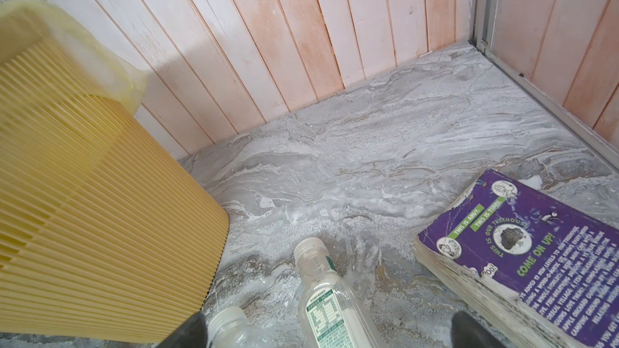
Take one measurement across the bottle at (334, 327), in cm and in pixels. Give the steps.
Real span ~ 5.8 cm
Endpoints: (306, 336), (370, 317)
Span in pixels = sqrt((370 - 306)**2 + (336 - 317)**2) = 67 px
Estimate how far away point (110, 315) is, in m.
0.257
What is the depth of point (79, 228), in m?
0.220
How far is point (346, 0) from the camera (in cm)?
44.8
